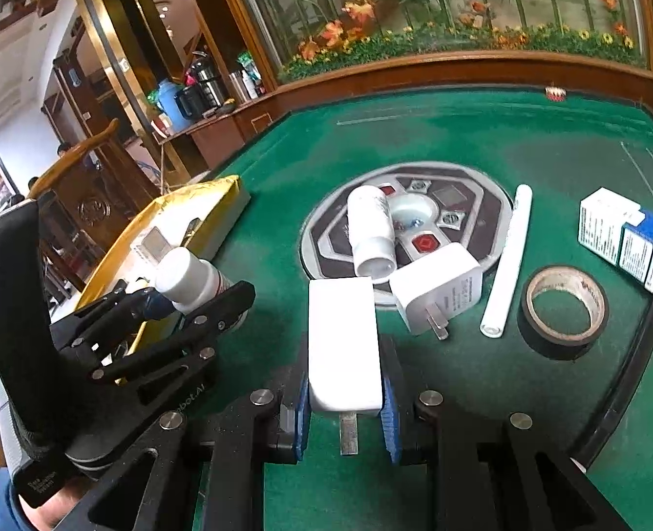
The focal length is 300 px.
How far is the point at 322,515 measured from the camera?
0.374 ft

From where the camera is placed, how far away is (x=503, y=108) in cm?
35.8

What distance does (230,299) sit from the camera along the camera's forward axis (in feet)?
0.55

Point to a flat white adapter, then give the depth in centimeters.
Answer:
(343,340), 10.4 centimeters

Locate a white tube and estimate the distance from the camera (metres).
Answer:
(509, 262), 0.167 metres

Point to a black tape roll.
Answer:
(565, 312)

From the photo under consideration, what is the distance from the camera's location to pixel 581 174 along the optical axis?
211 mm

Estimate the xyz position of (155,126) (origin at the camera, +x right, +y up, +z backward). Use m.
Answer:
(-1.195, 0.953, -1.678)

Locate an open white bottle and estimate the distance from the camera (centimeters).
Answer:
(369, 233), 20.6 centimeters

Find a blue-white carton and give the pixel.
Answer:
[628, 236]

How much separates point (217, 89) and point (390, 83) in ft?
3.61

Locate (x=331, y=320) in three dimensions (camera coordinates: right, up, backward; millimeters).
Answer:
(2, -20, -109)

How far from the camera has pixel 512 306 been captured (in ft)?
0.52

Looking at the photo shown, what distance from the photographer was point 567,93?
1.100 ft

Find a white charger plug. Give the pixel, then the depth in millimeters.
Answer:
[437, 286], 148 millimeters

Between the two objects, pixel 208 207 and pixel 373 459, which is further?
pixel 208 207

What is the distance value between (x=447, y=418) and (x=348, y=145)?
0.40 metres

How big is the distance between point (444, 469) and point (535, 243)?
19.5cm

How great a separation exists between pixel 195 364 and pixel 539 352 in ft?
0.57

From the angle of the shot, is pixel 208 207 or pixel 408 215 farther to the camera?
pixel 208 207

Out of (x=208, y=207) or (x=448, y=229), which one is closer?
(x=448, y=229)

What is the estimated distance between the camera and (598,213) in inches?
5.36

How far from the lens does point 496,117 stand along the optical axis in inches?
13.45
